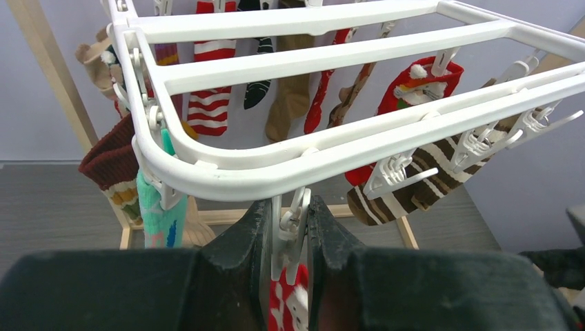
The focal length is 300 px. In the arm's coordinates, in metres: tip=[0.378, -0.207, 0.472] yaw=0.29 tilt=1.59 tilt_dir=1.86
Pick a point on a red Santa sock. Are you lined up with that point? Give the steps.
Red Santa sock: at (207, 101)
Spot straight below the gripper: (287, 203)
Offset right in the image ≈ -0.092 m
Offset up in the image ≈ 0.328 m
Image right, in the arm's axes = (cos(yaw), sin(yaw)) = (cos(0.29), sin(0.29)) = (0.958, 0.286)
Image up, in the arm's axes = (-sin(yaw), cos(yaw)) = (-0.286, 0.958)
Move = offset right × image right + offset up × image up = -0.092 × (0.958, 0.286) + 0.328 × (-0.286, 0.958) = (-0.182, 0.288) m
Goal = tip + move = (0.378, -0.207) + (-0.182, 0.288) = (0.196, 0.081) m
Length of the move = √((-0.182)² + 0.288²) = 0.341 m
Lined up (within 0.02 m)? 0.341 ≥ 0.02, so no
